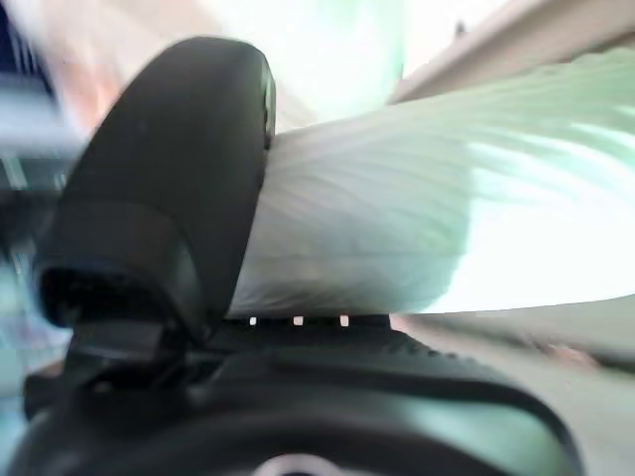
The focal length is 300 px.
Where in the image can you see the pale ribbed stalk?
[417, 228]

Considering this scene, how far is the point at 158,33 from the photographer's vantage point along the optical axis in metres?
0.295

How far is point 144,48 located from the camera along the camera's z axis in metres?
0.291
